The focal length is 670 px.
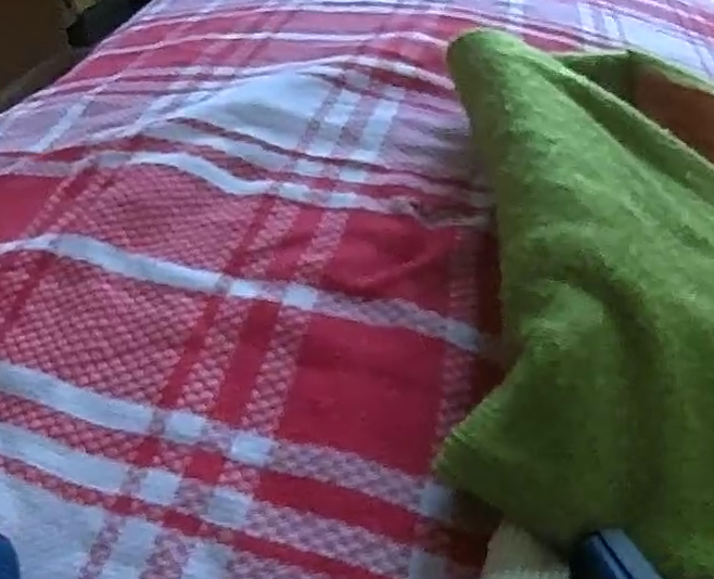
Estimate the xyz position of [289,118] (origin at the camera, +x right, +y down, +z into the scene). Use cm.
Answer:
(-2.1, -5.6, 21.1)

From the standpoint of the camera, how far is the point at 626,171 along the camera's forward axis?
0.527 feet

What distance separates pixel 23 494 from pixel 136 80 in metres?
0.195

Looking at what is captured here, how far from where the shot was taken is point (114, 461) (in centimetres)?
11.9

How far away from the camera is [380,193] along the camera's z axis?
0.186m

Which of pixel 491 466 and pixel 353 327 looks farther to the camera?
pixel 353 327

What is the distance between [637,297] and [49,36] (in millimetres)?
1619

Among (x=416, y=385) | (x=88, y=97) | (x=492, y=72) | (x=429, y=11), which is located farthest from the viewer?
(x=429, y=11)

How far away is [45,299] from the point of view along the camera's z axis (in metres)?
0.149

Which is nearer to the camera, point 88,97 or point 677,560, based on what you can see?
point 677,560

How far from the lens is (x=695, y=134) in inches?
8.26

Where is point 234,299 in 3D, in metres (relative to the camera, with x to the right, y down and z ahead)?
(-0.028, 0.002, 0.152)

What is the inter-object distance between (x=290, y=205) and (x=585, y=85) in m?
0.095

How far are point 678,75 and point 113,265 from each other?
206mm

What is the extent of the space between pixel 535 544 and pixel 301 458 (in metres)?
0.047

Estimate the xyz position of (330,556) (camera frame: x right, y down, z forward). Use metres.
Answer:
(-0.004, 0.046, 0.108)

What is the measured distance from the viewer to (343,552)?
109 mm

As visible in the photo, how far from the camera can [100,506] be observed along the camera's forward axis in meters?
0.112

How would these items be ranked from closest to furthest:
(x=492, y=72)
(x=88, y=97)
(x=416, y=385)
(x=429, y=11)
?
(x=416, y=385) → (x=492, y=72) → (x=88, y=97) → (x=429, y=11)

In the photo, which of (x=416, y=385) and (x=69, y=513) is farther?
(x=416, y=385)

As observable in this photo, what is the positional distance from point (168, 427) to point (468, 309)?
7.3cm

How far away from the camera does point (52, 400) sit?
12.8 centimetres

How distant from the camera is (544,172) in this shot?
0.148 m
